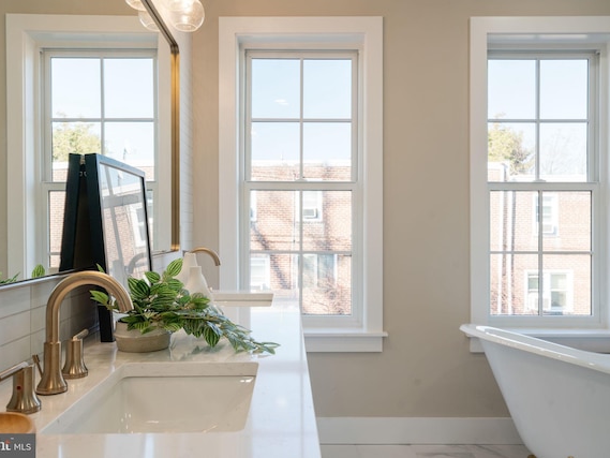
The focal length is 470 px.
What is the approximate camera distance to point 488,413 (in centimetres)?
261

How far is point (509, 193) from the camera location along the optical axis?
2.74 meters

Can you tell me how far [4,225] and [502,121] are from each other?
254cm

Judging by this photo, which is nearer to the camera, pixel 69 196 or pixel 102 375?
pixel 102 375

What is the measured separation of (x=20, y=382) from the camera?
80 centimetres

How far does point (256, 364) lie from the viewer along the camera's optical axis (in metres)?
1.08

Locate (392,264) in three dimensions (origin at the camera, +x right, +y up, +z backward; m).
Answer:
(0.48, -0.19, -2.60)

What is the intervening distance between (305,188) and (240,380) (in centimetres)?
175

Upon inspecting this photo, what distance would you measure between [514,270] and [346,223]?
1001 millimetres

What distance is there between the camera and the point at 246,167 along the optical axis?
2.75 meters

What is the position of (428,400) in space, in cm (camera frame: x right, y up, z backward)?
(68, -94, -261)

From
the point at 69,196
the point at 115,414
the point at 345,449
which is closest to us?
the point at 115,414

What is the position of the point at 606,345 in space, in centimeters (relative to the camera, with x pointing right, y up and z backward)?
(164, -64, -259)

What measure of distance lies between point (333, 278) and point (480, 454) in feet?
3.93

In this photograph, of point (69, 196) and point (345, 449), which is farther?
point (345, 449)

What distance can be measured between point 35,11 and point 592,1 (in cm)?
272

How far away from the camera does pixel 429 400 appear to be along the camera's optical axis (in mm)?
2610

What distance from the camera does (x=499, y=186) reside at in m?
2.72

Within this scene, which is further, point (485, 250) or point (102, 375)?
point (485, 250)

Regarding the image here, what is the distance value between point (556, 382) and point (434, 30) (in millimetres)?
1844

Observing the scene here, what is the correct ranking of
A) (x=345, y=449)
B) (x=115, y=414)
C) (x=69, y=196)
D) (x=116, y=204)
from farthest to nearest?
(x=345, y=449)
(x=116, y=204)
(x=69, y=196)
(x=115, y=414)

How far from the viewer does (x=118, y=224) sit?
1507 mm

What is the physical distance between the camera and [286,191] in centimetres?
274
